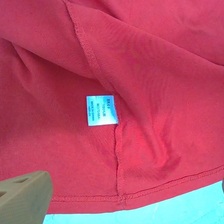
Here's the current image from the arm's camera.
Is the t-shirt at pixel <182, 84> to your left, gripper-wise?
no
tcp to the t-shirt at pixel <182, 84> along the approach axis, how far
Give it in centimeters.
I'd say 14.0 cm.
